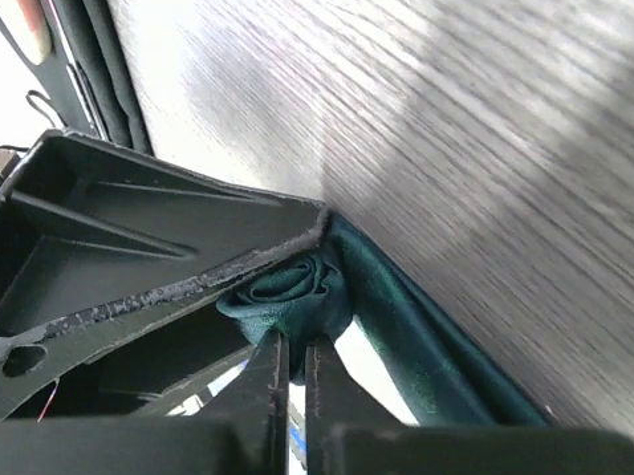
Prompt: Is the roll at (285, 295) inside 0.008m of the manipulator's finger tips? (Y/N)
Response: N

